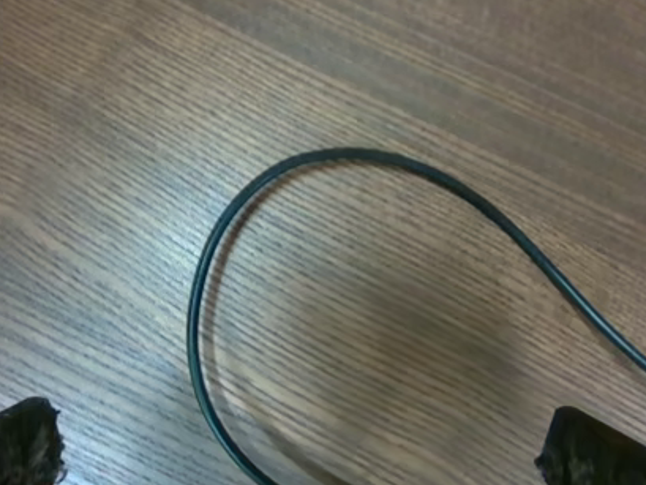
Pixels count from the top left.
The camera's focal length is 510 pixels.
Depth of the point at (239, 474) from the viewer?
16.0 cm
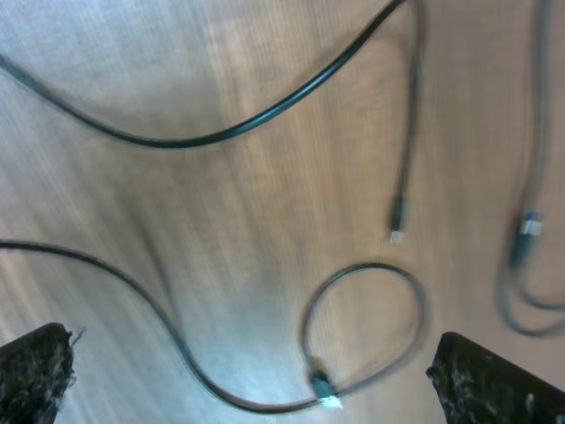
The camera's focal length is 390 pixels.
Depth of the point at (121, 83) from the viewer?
17.1 cm
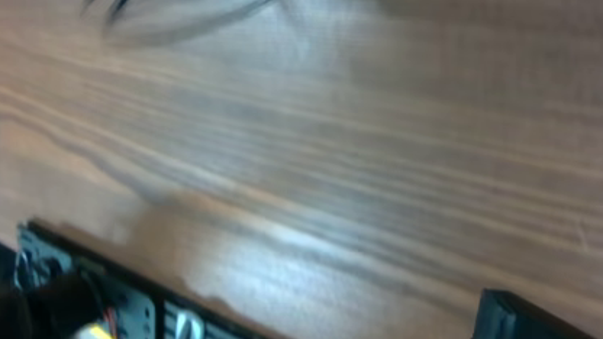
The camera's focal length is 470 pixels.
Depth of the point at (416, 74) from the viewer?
29.7 cm
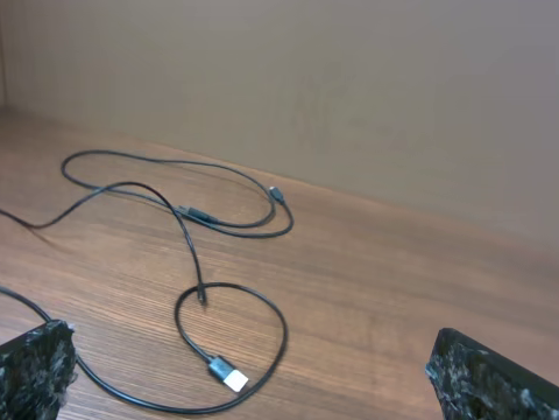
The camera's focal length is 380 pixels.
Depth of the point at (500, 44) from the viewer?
51.0 cm
